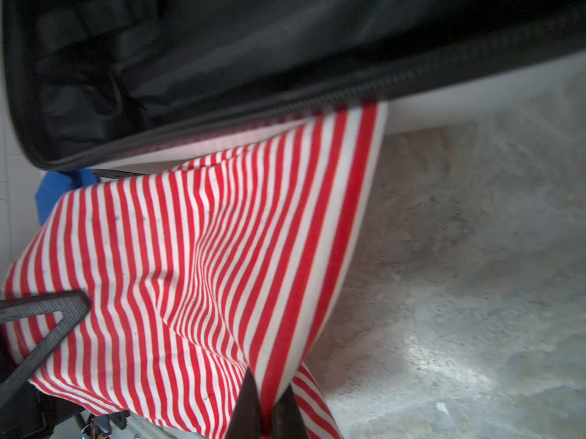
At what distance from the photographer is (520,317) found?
150 mm

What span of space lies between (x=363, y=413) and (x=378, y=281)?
0.312ft

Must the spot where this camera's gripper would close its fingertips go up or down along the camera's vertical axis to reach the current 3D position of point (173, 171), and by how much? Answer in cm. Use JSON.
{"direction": "up", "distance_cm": 8.8}

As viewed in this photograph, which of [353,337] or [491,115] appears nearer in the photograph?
[491,115]

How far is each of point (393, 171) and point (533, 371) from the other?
0.418 ft

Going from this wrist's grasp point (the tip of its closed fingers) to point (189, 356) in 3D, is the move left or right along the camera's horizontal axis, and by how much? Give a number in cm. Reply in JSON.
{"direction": "left", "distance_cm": 6.4}

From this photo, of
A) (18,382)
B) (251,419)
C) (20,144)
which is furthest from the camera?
(20,144)

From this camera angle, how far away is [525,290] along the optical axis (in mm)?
150

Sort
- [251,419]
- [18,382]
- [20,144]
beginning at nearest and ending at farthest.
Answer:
[251,419], [18,382], [20,144]

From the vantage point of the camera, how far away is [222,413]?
164 mm

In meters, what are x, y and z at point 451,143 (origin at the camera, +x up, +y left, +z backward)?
(0.042, -0.092, -0.165)

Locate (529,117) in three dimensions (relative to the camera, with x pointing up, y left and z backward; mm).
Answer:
(49, -121, -151)

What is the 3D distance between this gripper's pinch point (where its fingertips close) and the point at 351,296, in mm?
115

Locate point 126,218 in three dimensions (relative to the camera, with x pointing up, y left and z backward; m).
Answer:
(0.001, 0.126, -0.171)

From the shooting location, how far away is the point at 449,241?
165 millimetres

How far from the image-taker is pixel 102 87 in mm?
225

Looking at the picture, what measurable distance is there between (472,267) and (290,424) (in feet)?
0.477

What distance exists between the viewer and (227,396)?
161 millimetres

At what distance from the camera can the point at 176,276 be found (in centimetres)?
17.3

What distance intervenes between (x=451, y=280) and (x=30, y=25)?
1.231 feet

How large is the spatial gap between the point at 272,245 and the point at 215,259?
0.139 ft

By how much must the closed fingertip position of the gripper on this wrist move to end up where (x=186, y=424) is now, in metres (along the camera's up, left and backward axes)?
(-0.091, 0.068, -0.081)

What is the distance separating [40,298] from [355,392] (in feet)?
0.788

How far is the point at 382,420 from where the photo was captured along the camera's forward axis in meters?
0.179

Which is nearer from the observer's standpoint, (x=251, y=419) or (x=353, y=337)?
(x=251, y=419)

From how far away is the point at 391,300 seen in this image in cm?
17.8

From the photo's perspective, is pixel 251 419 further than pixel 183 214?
No
